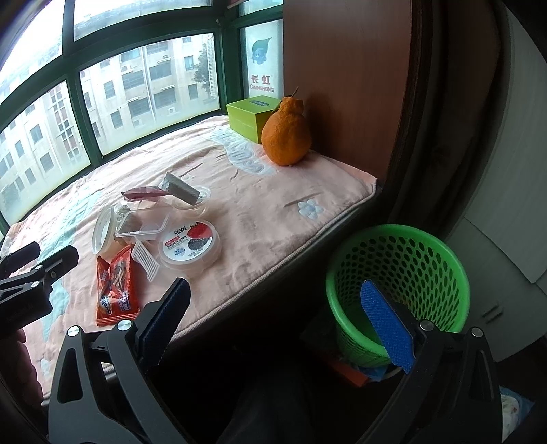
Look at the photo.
**Which is further off, point (399, 147) or point (168, 72)?**
Point (168, 72)

**is point (285, 292) further away than 7.2 inches from cam
Reply YES or NO.**
YES

**Which lies at the greater depth: point (241, 107) or point (150, 131)?**
Point (150, 131)

**I'm wondering how far point (241, 107) is from point (378, 86).**
15.5 inches

**Need depth of point (310, 387) from the camera.**
10.3 inches

**What distance separates point (378, 86) from the camera?**
10.8 inches

